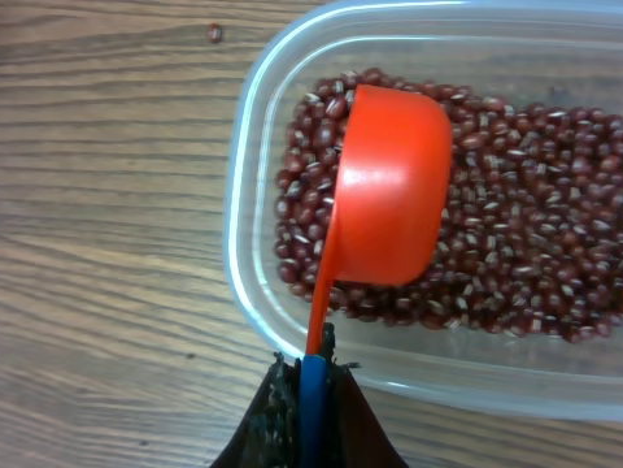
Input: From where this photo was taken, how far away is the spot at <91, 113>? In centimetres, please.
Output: 22.2
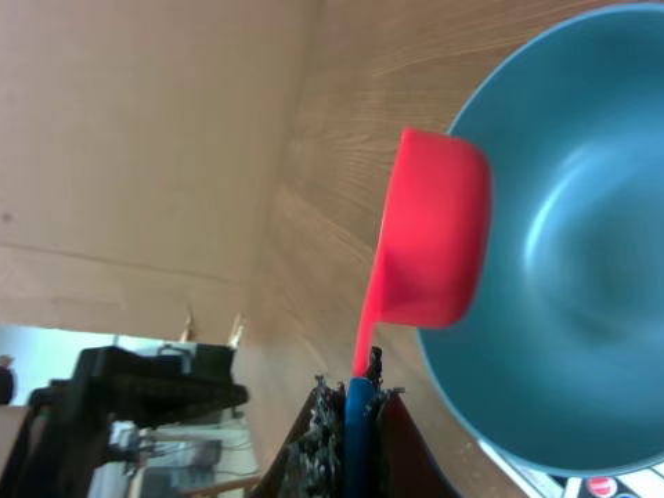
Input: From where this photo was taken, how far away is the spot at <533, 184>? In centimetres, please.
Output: 23.8
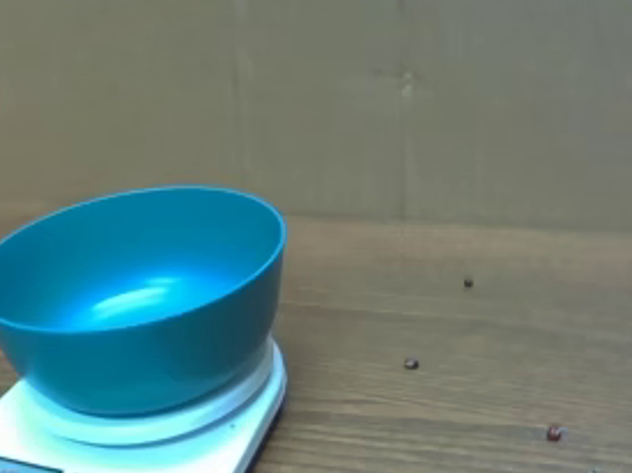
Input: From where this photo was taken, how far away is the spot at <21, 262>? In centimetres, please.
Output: 41.8
